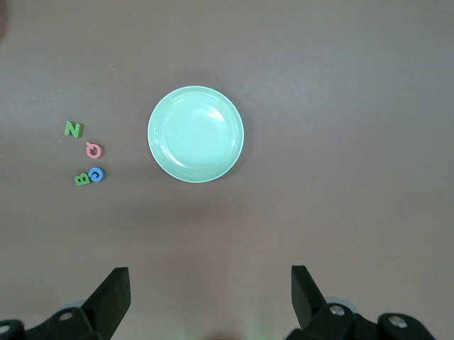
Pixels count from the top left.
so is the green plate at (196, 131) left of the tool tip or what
yes

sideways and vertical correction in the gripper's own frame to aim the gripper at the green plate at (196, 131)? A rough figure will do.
5 cm left; 9 cm up

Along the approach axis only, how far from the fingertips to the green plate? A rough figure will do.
about 44 cm

